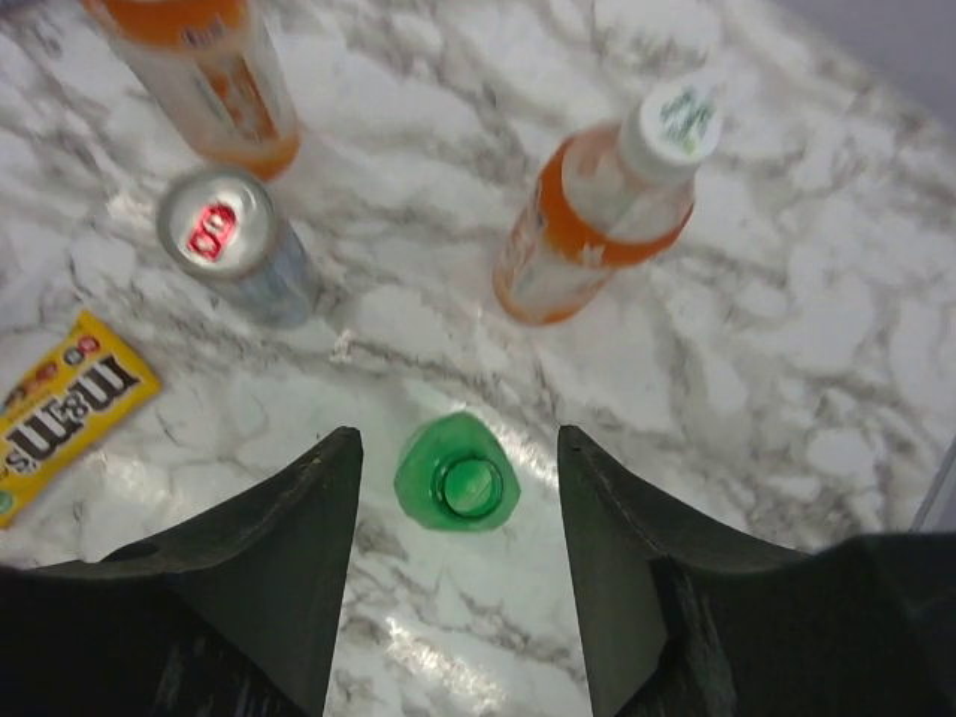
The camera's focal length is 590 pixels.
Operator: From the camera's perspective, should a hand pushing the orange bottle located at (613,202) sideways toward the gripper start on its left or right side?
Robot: right
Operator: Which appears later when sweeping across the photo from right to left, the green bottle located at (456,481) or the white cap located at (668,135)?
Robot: the green bottle
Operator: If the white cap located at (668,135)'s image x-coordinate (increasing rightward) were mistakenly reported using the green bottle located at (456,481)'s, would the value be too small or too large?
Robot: too small
